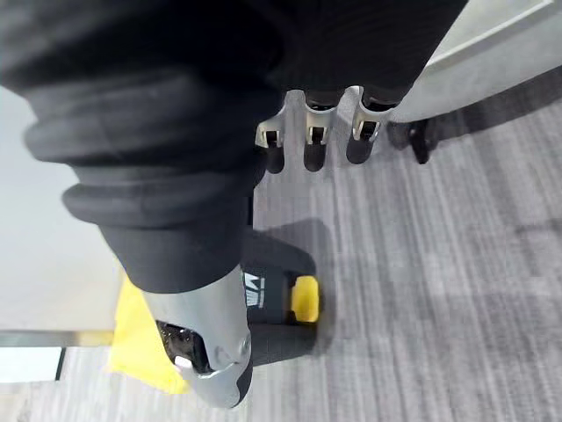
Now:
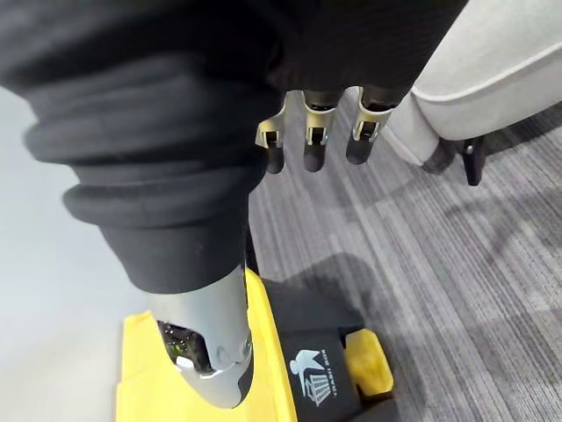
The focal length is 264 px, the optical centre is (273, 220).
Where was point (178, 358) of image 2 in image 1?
on the gripper
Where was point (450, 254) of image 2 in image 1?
[386, 218]
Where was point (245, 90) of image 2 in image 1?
on the gripper
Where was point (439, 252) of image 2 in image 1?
[379, 215]
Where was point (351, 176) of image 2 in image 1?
[336, 141]
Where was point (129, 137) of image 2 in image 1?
on the gripper
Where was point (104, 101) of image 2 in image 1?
on the gripper
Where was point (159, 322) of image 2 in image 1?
on the gripper
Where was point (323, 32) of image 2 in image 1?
on the gripper
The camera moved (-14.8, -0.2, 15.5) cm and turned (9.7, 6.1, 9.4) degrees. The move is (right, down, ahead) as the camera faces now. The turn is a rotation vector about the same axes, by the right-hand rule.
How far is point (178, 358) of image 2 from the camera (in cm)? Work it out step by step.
Match in image 1: it moves with the camera, so can't triangulate
Estimated depth ≈ 6.6 cm
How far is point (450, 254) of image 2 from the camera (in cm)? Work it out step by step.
Match in image 1: (386, 218)
Lens distortion: small
Corrected for the turn = (386, 218) rotated by (-9.7, -6.1, -9.4) degrees = (357, 246)
Parallax in x = 357 − 450 = -93 px
Pixels from centre = 357 − 273 = 84 px
Depth = (focal length × move right − pixels from centre × move ahead) / parallax = (264 × (-14.8) − 84 × 15.5) / (-93) = (-3907.2 − 1302) / (-93) = -5209.2 / (-93) = 56.0 cm
